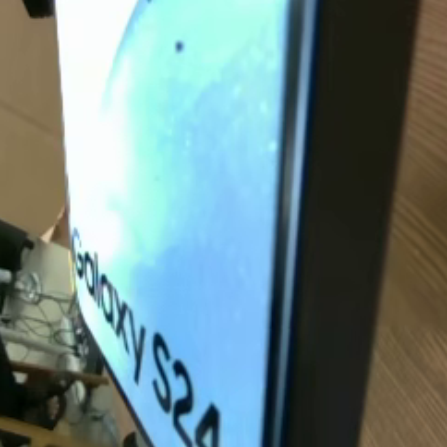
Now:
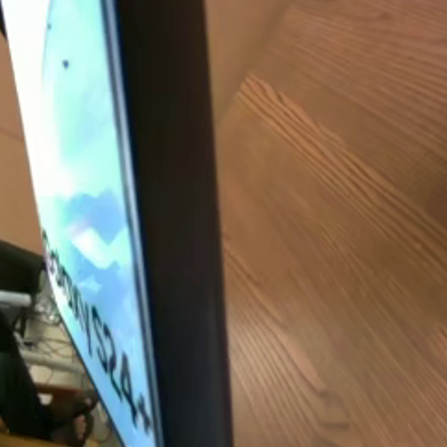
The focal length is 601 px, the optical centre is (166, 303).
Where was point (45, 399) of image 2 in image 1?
[20, 378]
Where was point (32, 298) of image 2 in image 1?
[12, 275]
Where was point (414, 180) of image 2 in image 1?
[417, 185]
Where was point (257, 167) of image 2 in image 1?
hidden
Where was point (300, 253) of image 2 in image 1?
hidden
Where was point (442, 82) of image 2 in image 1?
out of view
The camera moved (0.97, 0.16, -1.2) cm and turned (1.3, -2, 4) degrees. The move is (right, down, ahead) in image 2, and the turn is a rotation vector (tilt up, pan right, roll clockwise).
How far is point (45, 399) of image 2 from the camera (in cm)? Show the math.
Same point in image 1: (20, 378)
Lens distortion: small
With the camera's turn undone = (20, 378) rotated by (-1.3, 2, -4) degrees = (48, 400)
Shift in x = 48 - 45 = 3 px, too small to triangulate
Depth by eye ≈ 233.2 cm
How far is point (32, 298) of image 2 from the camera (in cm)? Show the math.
Same point in image 1: (12, 275)
Lens distortion: small
With the camera's turn undone = (12, 275) rotated by (-1.3, 2, -4) degrees = (33, 299)
Shift in x = 33 - 32 = 1 px, too small to triangulate
Depth by eye ≈ 369.3 cm
